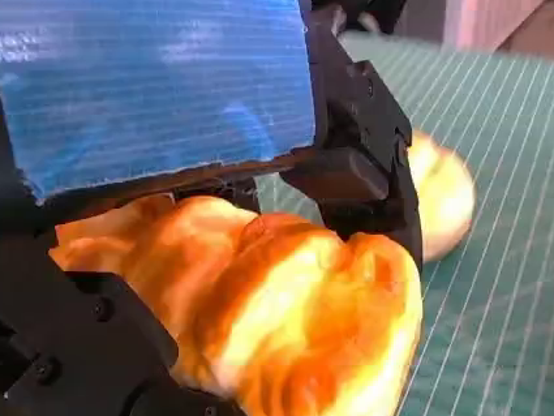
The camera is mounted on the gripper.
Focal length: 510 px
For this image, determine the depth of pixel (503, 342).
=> Approx. 213 millimetres
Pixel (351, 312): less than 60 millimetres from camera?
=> Nope
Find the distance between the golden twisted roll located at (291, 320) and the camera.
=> Approx. 119 millimetres
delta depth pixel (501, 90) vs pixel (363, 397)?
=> Approx. 268 millimetres
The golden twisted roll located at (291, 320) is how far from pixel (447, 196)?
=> Approx. 143 millimetres
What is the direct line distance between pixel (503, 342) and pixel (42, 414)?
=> Approx. 195 millimetres
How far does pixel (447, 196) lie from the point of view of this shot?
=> Approx. 235 millimetres
